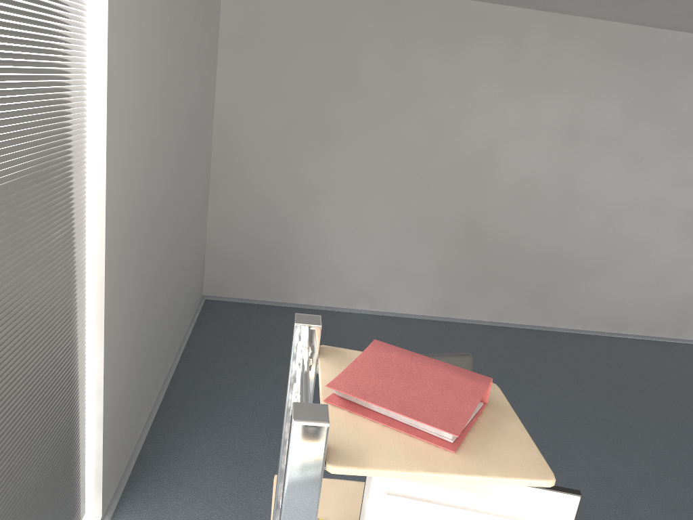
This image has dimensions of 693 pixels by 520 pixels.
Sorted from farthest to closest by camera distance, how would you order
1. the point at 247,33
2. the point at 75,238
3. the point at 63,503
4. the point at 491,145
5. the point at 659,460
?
the point at 491,145 → the point at 247,33 → the point at 659,460 → the point at 63,503 → the point at 75,238

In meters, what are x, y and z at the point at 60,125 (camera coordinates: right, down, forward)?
(-0.99, -0.46, 2.07)

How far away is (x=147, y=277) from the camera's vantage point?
11.0 ft

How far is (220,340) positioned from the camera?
16.4 feet

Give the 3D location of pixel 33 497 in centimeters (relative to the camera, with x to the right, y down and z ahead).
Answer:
(-113, 86, 217)

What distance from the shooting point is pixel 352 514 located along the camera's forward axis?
2.13 m

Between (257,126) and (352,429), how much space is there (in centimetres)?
448

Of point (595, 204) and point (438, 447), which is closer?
point (438, 447)

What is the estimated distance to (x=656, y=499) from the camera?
3.66 meters

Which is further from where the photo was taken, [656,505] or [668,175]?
[668,175]

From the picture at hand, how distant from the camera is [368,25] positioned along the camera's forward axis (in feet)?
17.1

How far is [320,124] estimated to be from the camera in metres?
5.44

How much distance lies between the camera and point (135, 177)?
9.44 feet

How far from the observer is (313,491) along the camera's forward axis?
118 centimetres

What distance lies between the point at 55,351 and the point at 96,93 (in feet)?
3.26

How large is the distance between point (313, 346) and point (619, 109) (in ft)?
16.6

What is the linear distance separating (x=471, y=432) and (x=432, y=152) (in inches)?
177

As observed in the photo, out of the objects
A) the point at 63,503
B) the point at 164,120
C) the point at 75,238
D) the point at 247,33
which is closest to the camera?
the point at 75,238

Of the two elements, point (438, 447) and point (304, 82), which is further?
point (304, 82)

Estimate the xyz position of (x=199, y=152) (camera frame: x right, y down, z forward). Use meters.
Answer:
(-1.16, -0.85, 4.73)

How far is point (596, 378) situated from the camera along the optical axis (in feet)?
17.2

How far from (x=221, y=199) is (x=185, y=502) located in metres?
3.08

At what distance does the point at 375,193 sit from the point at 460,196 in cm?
81
